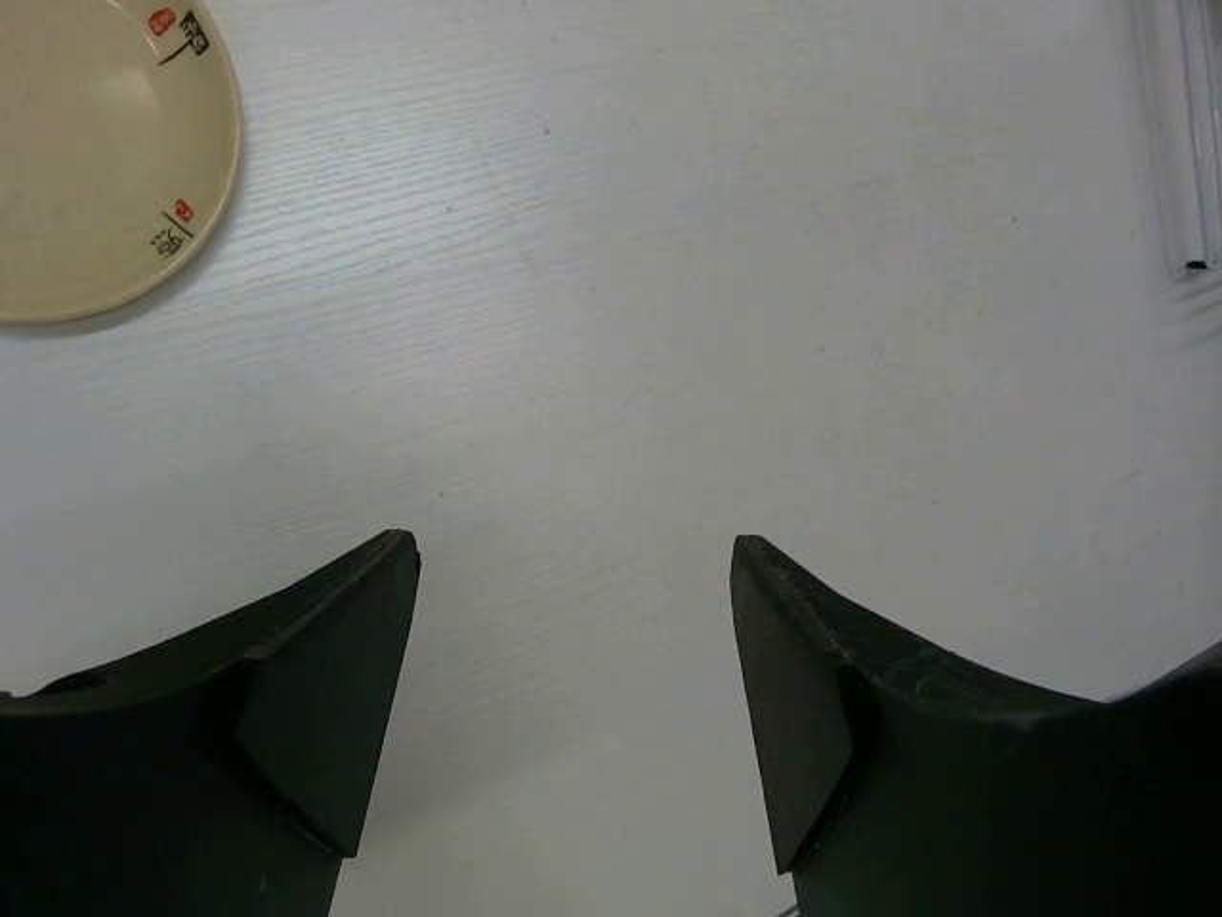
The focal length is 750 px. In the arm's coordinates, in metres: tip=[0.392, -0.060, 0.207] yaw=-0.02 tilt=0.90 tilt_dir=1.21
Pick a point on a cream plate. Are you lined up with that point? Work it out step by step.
Cream plate: at (121, 113)
Spot straight below the gripper: (417, 481)
Offset right in the picture ≈ -0.109 m
Offset up in the picture ≈ 0.140 m
Picture right, in the arm's axes = (cos(yaw), sin(yaw)) = (cos(-0.02), sin(-0.02)) = (1.000, -0.020)
Picture up, in the arm's axes = (-sin(yaw), cos(yaw)) = (0.020, 1.000)
Move = offset right × picture right + offset up × picture up = -0.109 × (1.000, -0.020) + 0.140 × (0.020, 1.000) = (-0.106, 0.142) m
Target = tip + move = (0.392, -0.060) + (-0.106, 0.142) = (0.286, 0.082) m
Distance to move = √((-0.106)² + 0.142²) = 0.177 m
Lined up (within 0.02 m)? 0.177 ≥ 0.02, so no
